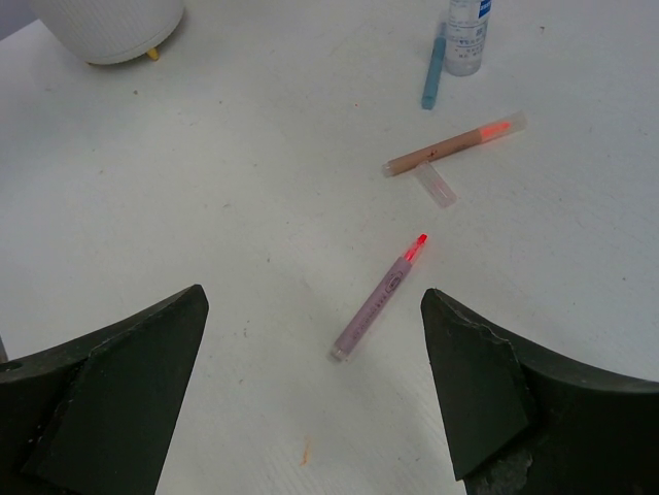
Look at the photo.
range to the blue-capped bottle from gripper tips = 280 millimetres
